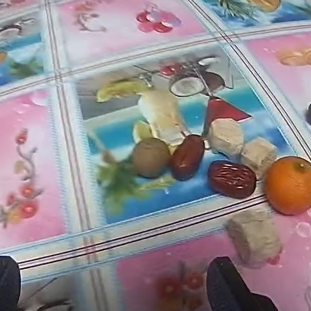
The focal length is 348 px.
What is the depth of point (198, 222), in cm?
17.7
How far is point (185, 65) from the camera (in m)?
0.250
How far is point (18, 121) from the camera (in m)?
0.242
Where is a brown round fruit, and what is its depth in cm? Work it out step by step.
Pixel: (150, 157)
Edges: (132, 149), (168, 167)
Span in pixels = sqrt((168 - 132)^2 + (167 - 149)^2) = 40 px
Physical span: about 2.2 cm
Depth = focal length * physical span / span in pixels = 348 * 2.2 / 40 = 19.1 cm
